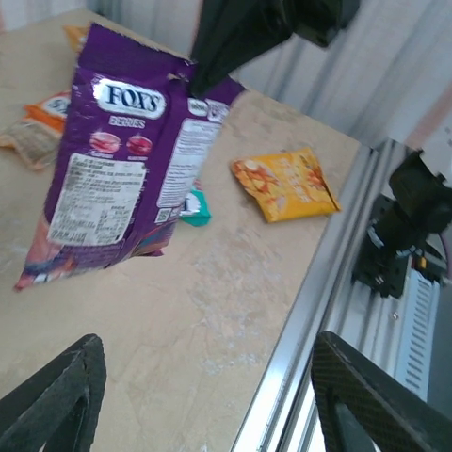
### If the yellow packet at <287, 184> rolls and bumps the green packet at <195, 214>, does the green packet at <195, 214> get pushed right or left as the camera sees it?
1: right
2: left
2

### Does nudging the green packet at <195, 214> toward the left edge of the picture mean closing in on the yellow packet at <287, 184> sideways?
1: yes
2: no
2

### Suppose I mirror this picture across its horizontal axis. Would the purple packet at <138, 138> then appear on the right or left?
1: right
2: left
2

